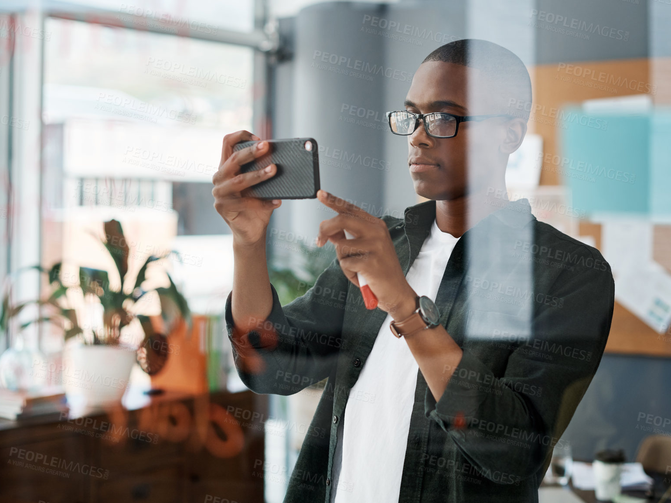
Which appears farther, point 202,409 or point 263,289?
point 202,409

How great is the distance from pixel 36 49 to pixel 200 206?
608mm

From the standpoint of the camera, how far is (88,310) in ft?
4.85

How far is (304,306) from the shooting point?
0.79 meters

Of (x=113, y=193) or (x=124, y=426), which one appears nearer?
(x=124, y=426)

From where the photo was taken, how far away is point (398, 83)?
961 mm

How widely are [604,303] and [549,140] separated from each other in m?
0.73

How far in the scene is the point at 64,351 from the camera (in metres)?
1.51

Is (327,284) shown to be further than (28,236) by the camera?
No

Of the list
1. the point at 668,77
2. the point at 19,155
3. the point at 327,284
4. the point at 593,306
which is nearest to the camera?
the point at 593,306

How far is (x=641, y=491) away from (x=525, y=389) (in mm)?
875

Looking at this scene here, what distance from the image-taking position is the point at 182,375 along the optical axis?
154 cm

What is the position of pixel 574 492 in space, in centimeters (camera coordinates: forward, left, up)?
(129, -47, -47)

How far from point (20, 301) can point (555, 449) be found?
50.4 inches

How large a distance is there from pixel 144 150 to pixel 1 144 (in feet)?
1.18

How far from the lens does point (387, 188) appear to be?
1115mm

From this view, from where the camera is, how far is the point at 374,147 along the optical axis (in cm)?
117

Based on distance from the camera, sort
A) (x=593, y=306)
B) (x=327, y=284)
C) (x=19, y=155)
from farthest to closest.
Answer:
1. (x=19, y=155)
2. (x=327, y=284)
3. (x=593, y=306)

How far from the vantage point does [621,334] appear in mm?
1570

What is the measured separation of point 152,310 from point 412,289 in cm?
104

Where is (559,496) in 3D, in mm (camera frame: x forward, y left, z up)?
(1271, -432, -473)

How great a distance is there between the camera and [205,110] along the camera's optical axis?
185cm

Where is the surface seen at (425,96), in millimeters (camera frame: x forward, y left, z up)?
(676, -93, 160)
